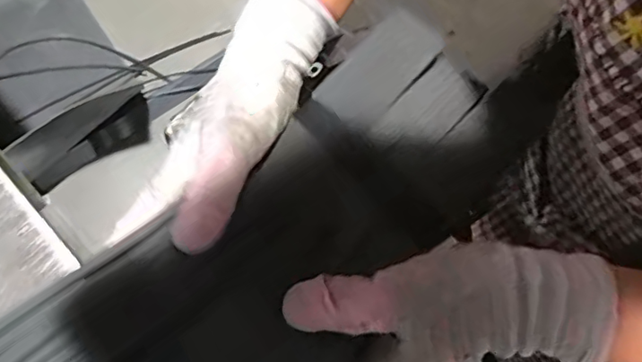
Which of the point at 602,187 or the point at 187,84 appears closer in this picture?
the point at 602,187

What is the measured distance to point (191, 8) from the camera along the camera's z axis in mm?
1639

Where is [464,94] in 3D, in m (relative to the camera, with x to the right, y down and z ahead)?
(0.084, -0.053, 0.342)

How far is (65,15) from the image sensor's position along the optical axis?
1358mm

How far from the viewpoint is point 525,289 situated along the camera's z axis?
267 millimetres

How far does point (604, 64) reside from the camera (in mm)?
255

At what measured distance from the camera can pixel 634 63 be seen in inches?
9.60

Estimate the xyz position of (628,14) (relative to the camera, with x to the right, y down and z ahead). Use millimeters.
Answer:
(122, -67, 233)

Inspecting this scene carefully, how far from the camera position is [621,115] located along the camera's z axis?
266mm

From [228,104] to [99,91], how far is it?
1.157m

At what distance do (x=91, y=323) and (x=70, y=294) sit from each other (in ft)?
0.055

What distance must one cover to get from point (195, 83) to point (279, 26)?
106.6 centimetres

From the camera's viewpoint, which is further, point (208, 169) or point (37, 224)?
point (37, 224)

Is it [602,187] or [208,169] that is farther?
[602,187]

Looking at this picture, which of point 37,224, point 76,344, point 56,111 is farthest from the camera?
point 56,111

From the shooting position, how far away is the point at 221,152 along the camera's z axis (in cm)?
26.1

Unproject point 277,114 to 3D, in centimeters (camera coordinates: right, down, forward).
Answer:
(-2.3, -3.4, 27.9)

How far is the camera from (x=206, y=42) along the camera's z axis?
137.8 cm

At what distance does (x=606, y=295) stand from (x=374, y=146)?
0.419ft

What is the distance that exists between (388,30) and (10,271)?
0.957ft

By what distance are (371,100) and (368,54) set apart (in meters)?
0.031

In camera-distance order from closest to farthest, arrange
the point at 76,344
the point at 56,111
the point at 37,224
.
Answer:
the point at 76,344
the point at 37,224
the point at 56,111

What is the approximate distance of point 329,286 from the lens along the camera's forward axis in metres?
0.264
